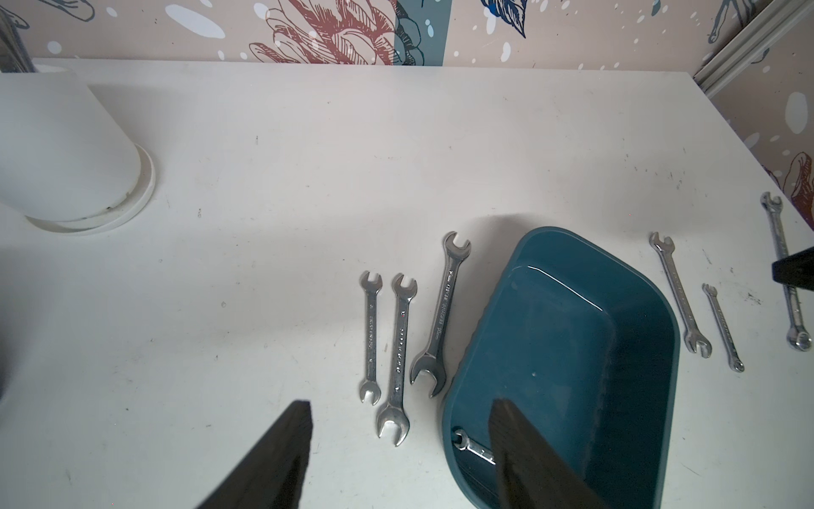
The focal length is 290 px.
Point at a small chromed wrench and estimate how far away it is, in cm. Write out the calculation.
Location: (427, 363)
Edges: (428, 373), (455, 232)
Apparent size = sqrt((455 - 428)**2 + (373 - 232)**2) = 144 px
True size ~ 15.8 cm
Depth = focal length * true size / apparent size = 290 * 15.8 / 144 = 31.8 cm
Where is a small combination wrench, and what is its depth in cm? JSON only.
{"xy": [371, 287], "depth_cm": 31.4}
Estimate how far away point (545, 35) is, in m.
0.48
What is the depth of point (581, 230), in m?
0.39
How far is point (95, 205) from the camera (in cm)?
27.7
